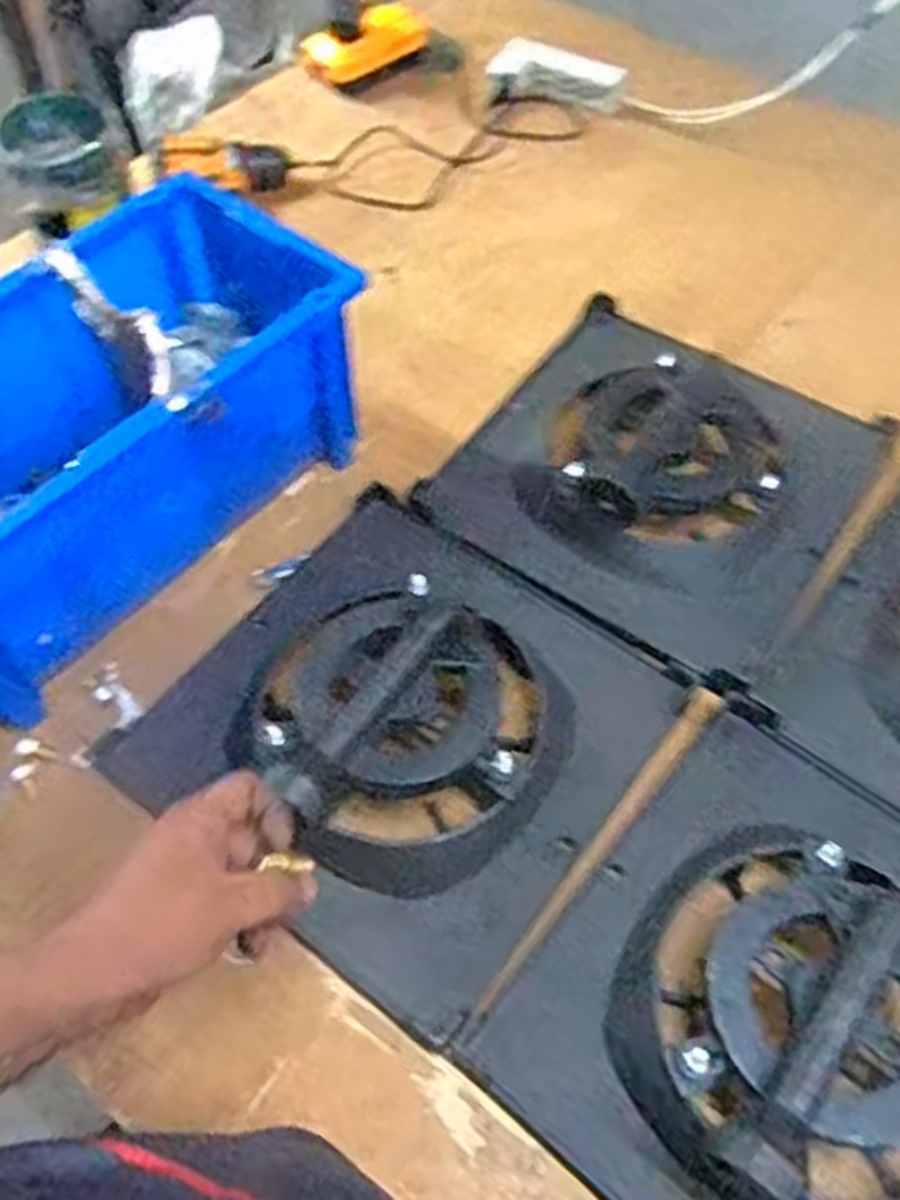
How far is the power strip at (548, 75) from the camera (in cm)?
113.5
